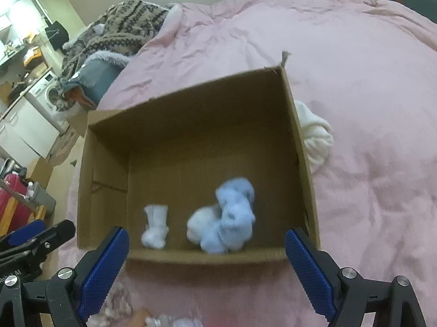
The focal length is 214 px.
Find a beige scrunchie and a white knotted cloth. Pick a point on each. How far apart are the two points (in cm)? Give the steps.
Beige scrunchie: pixel (115, 307), depth ≈ 24.3 cm
White knotted cloth: pixel (156, 224), depth ≈ 29.1 cm
Offset across the image ≈ 13.7 cm
Depth offset = 29.1 − 24.3 = 4.8 cm
Total distance = √(offset across the image² + depth offset²) = √(13.7² + 4.8²) = 14.5 cm
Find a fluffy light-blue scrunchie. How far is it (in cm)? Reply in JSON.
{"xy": [227, 219], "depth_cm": 20.2}
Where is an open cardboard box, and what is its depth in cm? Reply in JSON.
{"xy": [189, 105], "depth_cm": 25.9}
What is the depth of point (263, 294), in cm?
20.2
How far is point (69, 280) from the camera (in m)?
0.06
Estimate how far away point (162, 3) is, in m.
1.21
